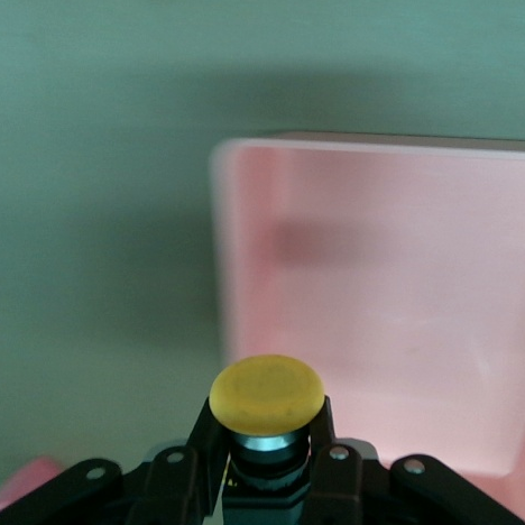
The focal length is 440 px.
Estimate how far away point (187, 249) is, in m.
0.363
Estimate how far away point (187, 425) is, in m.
0.445
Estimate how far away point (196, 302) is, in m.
0.382
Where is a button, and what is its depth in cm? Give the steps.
Location: (267, 407)
Endpoints: (210, 395), (324, 395)
Apparent size = 324 - 210 = 114 px
Actual size ~ 3.8 cm
Distance from the camera = focal length * actual size / apparent size = 440 * 3.8 / 114 = 14.7 cm
